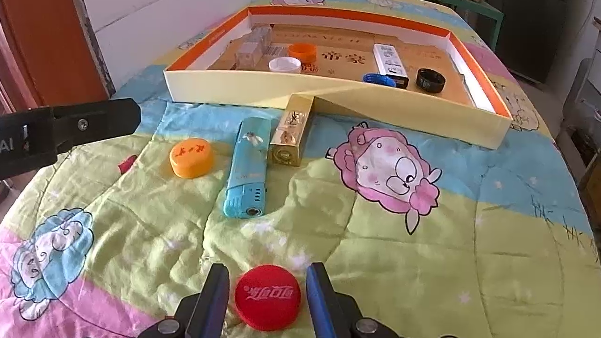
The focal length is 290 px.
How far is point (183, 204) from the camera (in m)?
0.17
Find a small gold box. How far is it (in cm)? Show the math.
Position in the image: (289, 137)
Opposite edges: (277, 126), (307, 132)
Apparent span = sqrt((307 - 277)^2 + (132 - 126)^2) = 31 px
Physical span ≈ 2.0 cm
Depth = focal length * physical span / apparent span = 290 * 2.0 / 31 = 18.7 cm
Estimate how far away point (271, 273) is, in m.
0.12
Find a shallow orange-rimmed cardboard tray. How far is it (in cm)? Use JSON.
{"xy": [482, 124], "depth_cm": 17.3}
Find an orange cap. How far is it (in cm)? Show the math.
Position in the image: (191, 158)
Opposite edges: (171, 164), (212, 152)
Apparent span = sqrt((212 - 171)^2 + (164 - 152)^2) = 43 px
Physical span ≈ 2.9 cm
Depth = focal length * physical span / apparent span = 290 * 2.9 / 43 = 19.6 cm
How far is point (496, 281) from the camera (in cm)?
11.9
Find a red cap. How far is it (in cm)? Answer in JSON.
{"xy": [266, 295], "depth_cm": 11.9}
